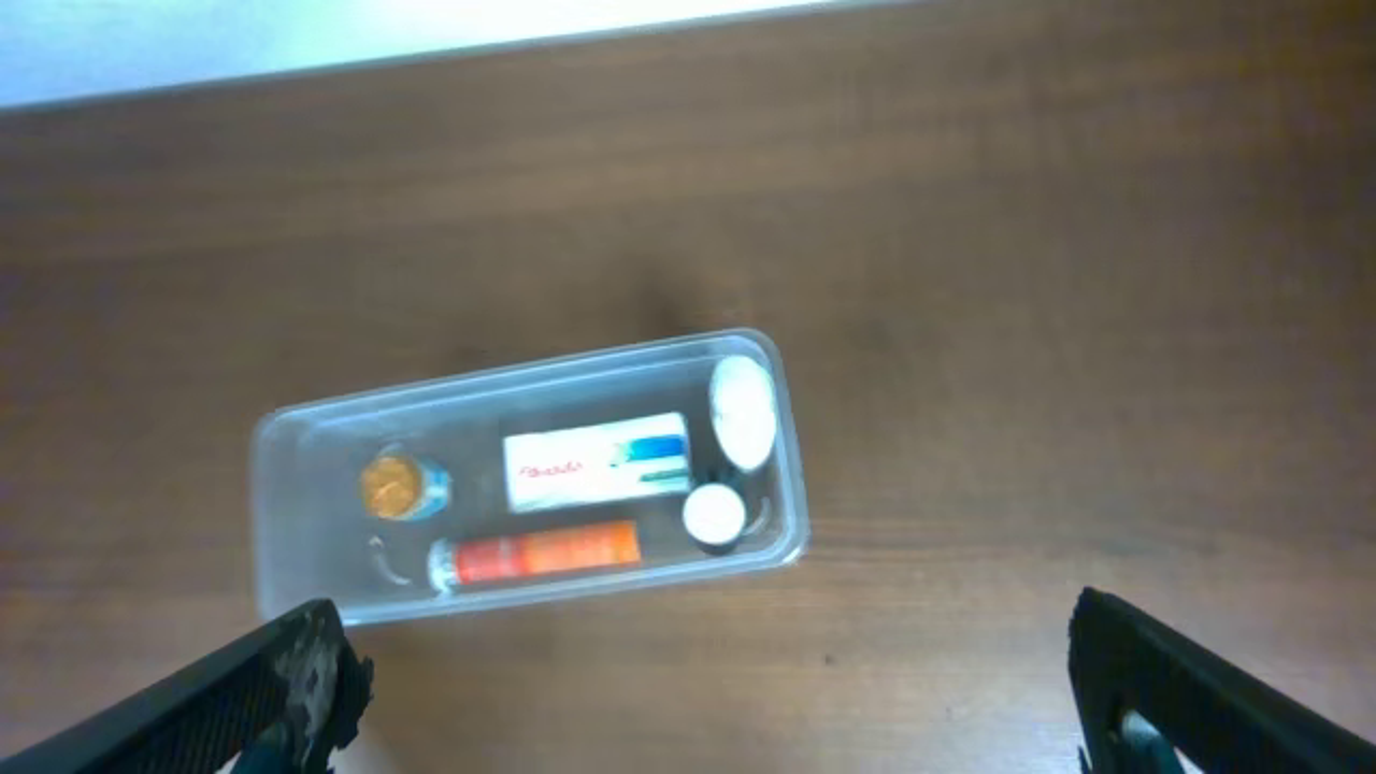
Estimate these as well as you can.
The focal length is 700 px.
The width of the white cap near [742, 385] is thirty-four millimetres.
Measured end to end, the white cap near [742, 385] is approximately sixty-five millimetres.
The range from the camera to the white cap near [742, 385] is three hundred seventy-five millimetres.
